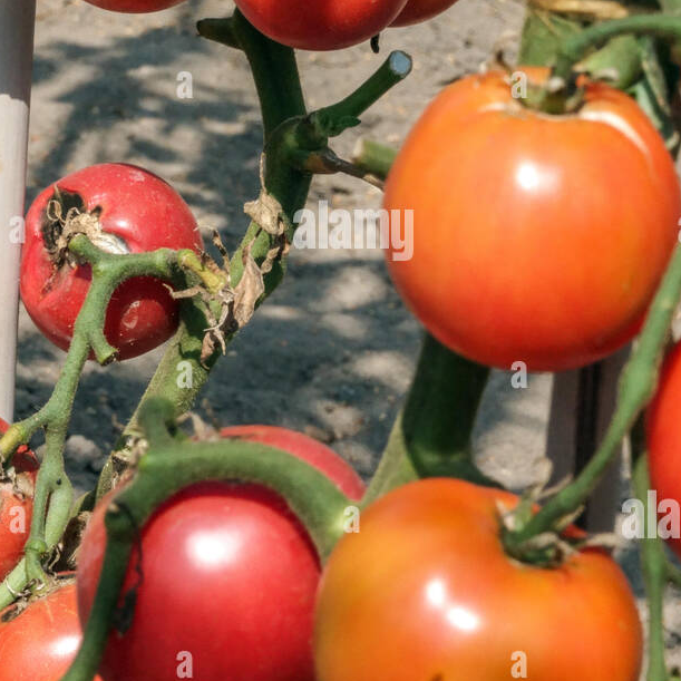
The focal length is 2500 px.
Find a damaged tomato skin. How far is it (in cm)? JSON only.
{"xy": [136, 231], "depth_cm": 77.4}
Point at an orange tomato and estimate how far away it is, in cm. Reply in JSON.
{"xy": [469, 648], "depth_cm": 50.1}
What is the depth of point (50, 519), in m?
0.748
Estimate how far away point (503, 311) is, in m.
0.505
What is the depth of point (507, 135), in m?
0.507
